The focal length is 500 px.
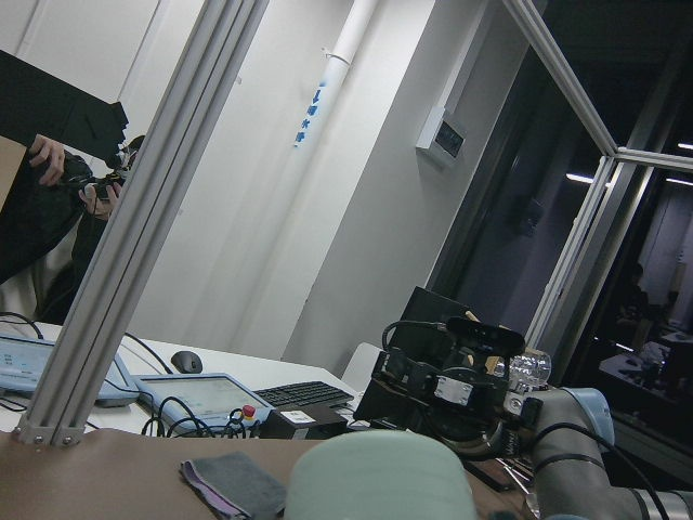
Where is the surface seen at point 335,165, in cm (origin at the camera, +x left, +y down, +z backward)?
(6.5, -53.2, -274.0)

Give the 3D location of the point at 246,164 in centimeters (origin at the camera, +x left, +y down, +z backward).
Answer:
(59.3, -58.3, -297.0)

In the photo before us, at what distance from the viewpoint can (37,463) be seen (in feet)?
1.82

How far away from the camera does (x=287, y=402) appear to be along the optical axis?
52.75 inches

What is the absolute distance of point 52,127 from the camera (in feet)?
3.41

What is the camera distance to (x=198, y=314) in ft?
10.03

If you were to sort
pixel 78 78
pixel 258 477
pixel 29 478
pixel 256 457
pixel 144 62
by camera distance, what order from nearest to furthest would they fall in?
pixel 29 478 → pixel 258 477 → pixel 256 457 → pixel 78 78 → pixel 144 62

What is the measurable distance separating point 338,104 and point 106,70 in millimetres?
1176

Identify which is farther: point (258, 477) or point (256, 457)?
point (256, 457)

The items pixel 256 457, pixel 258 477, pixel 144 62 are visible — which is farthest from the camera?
pixel 144 62

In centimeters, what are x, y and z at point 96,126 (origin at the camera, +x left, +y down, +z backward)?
(54.5, -29.8, -109.6)

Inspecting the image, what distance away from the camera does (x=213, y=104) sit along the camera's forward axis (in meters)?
0.60

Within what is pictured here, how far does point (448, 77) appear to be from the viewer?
9.381 ft

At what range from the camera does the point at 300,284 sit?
268.7 cm

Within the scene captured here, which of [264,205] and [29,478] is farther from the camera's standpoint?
[264,205]

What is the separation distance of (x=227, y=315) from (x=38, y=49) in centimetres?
153.0

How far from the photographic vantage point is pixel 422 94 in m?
2.76

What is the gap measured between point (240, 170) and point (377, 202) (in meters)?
0.84

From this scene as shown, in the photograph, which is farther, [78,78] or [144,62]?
[144,62]

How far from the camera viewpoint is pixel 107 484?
57.1cm

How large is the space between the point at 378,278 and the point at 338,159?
0.74 m

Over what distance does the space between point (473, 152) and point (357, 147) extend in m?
0.97
